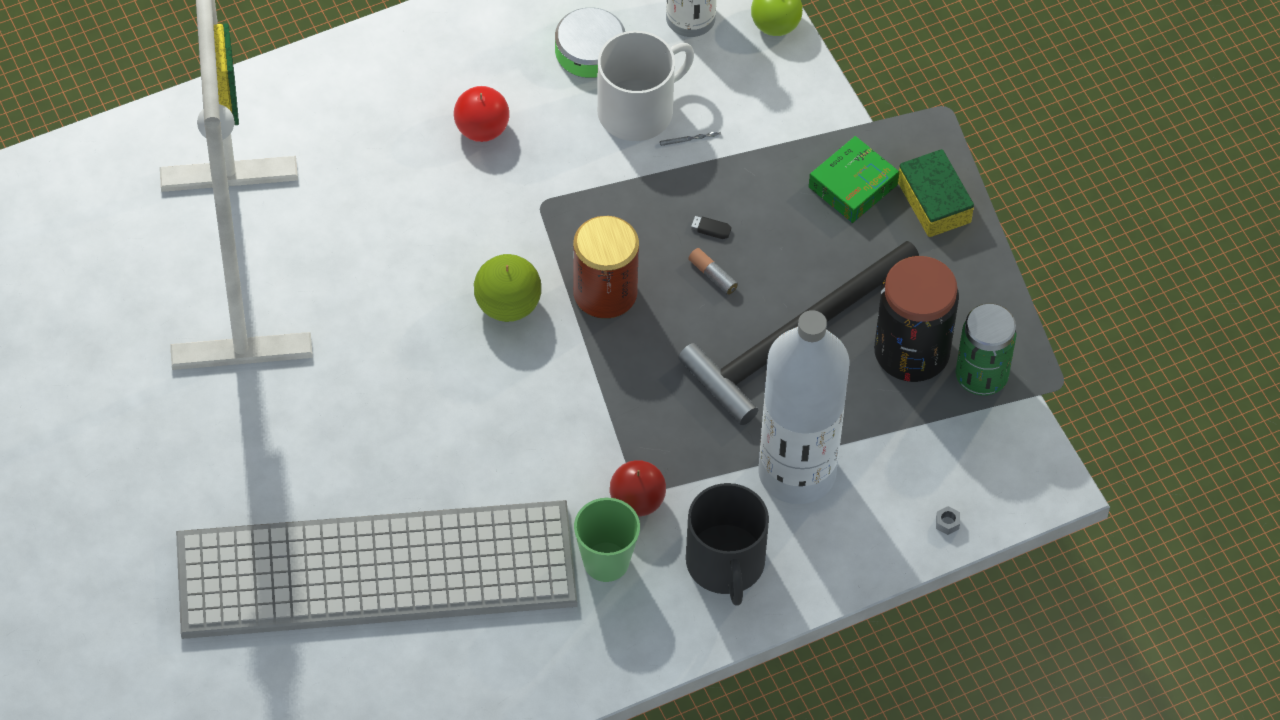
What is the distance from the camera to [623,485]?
4.382 meters

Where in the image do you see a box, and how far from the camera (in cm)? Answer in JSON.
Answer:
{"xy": [853, 179], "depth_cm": 463.1}

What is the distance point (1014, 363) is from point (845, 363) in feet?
1.164

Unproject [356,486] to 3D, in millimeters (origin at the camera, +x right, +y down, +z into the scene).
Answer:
(-317, 141, 4437)

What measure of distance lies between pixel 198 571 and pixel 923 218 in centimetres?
94.3

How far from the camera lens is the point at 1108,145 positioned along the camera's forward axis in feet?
18.877

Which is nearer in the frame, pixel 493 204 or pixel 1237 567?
pixel 493 204

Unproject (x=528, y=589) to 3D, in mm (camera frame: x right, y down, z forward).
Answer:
(-122, 252, 4353)

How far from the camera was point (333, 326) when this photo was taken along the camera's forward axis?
454.8cm

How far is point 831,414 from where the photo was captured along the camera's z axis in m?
4.287

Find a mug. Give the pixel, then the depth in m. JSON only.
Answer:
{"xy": [638, 84], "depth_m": 4.730}

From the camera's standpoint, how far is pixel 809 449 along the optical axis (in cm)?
433.3

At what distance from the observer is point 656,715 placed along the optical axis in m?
5.256

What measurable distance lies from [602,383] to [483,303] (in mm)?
163

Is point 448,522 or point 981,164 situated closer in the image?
point 448,522

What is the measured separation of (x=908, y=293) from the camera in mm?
4416

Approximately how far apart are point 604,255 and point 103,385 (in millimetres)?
588

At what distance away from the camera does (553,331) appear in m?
4.549

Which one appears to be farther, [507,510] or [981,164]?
[981,164]
